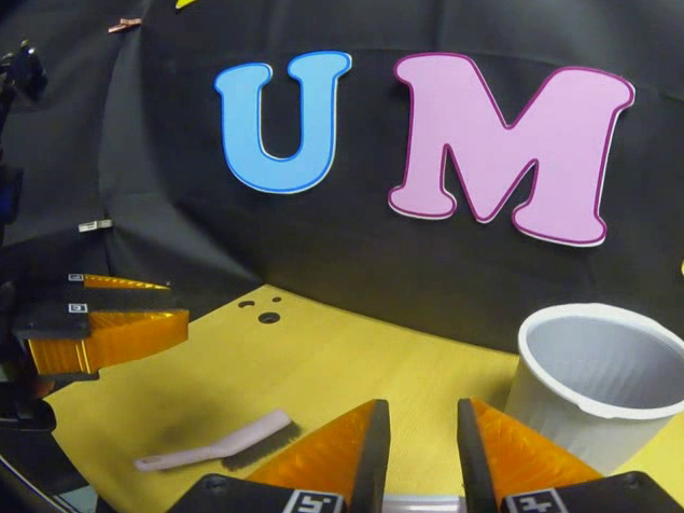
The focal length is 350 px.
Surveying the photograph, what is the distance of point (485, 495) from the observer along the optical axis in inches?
2.68

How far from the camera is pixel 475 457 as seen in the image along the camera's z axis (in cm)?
8.8

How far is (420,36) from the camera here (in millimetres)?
300

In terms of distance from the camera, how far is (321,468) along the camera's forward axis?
0.301 feet

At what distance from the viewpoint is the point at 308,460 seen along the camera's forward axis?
0.315ft

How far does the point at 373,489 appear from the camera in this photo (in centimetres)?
7.9

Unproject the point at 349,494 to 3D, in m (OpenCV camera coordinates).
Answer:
(-0.003, 0.076, 0.077)

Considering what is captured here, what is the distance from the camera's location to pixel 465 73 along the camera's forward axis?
0.302 m

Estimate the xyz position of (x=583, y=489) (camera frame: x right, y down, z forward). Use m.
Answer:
(0.057, 0.071, 0.053)

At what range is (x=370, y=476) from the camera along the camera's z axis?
0.086 meters

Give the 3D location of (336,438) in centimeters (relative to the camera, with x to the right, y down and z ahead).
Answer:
(-0.6, 7.5, 11.1)

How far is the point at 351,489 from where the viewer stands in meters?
0.079
